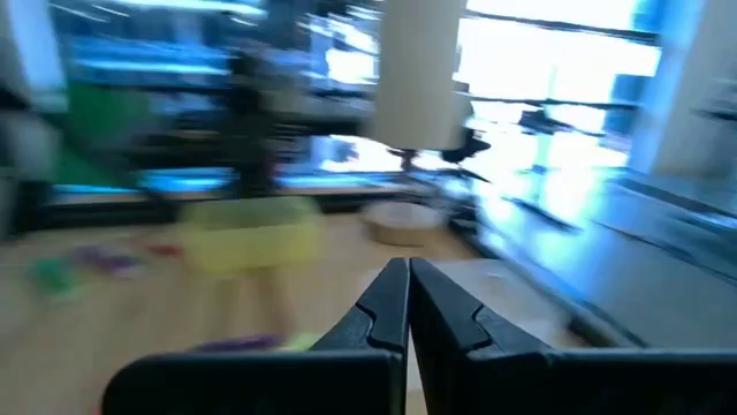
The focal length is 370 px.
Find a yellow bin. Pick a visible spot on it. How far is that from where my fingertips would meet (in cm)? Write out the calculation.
Where the fingertips would meet: pixel (412, 270), depth ≈ 10.9 cm
Yellow bin: pixel (244, 234), depth ≈ 52.1 cm
Forward = object depth − fingertip depth = 52.1 − 10.9 = 41.2 cm
Right of the fingertips ≈ -19.5 cm
Down from the fingertips ≈ 2.1 cm
Total distance = √(forward² + right² + down²) = √(41.2² + (-19.5)² + 2.1²) = 45.6 cm
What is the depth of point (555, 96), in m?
3.22
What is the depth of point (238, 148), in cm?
52.9
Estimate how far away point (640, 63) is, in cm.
320.9
